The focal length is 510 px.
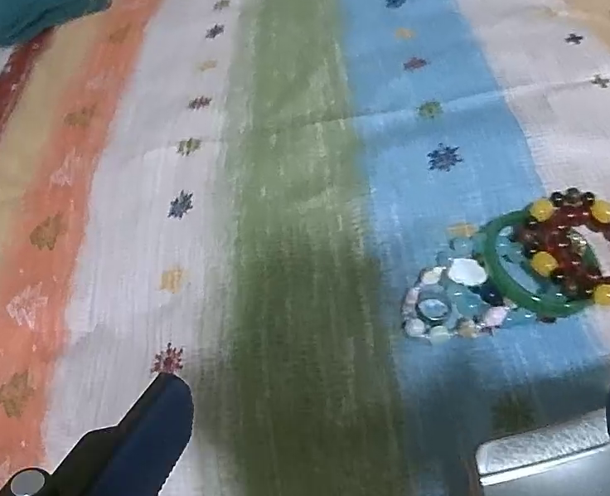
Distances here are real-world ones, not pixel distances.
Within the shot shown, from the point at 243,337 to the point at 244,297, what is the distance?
0.088ft

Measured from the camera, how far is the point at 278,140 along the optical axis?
1.234 feet

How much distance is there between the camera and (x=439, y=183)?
0.32m

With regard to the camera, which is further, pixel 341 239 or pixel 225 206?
pixel 225 206

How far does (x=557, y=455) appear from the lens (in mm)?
205

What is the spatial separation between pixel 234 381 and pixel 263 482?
0.194 ft

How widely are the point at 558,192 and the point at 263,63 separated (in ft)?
0.93

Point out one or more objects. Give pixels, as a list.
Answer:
- green bangle (512,275)
- pale bead bracelet (446,300)

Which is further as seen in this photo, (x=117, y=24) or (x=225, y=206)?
(x=117, y=24)

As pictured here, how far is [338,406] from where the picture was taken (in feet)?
0.82

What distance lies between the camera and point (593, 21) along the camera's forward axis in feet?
1.26

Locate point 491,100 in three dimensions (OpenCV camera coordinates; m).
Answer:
(0.137, -0.111, 0.352)

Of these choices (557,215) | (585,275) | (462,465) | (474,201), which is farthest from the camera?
(474,201)

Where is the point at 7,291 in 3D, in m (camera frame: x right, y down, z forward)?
(-0.239, 0.035, 0.356)

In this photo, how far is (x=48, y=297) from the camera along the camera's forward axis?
342 millimetres

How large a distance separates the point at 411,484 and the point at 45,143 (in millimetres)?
443

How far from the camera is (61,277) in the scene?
349 mm

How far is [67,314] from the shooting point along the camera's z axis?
1.078 feet
